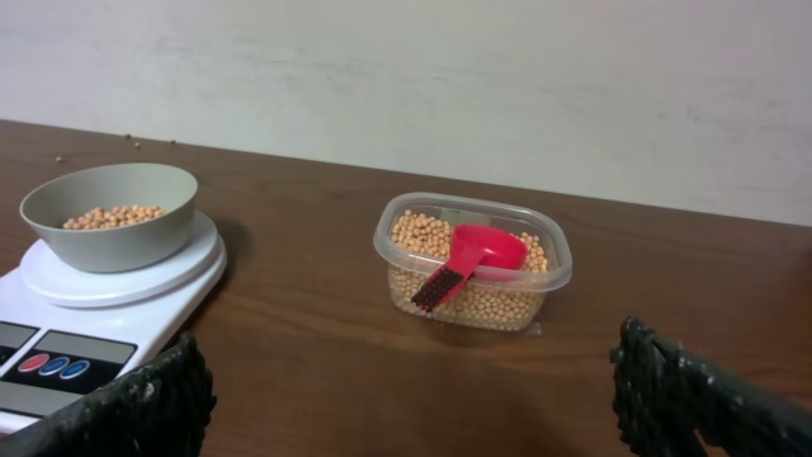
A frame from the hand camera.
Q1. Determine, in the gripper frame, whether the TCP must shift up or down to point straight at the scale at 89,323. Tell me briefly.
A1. Go down.

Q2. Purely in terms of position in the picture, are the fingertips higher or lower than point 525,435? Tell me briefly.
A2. The fingertips are higher in the picture.

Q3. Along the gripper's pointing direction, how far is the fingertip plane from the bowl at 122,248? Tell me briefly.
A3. Looks like 187 mm.

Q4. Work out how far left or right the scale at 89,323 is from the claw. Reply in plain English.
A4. 225 mm to the left to line up with the scale.

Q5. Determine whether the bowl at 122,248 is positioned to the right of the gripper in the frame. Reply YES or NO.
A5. NO

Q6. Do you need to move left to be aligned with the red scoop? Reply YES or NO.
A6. NO

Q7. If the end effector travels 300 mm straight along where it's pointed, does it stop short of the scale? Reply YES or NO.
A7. NO

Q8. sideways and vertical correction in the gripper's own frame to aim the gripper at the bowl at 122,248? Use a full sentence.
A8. The gripper should go 202 mm to the left and 65 mm down.

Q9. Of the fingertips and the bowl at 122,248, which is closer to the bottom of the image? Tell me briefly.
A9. The fingertips are nearer the bottom of the image than the bowl at 122,248.

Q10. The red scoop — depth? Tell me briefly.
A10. Looks like 342 mm.

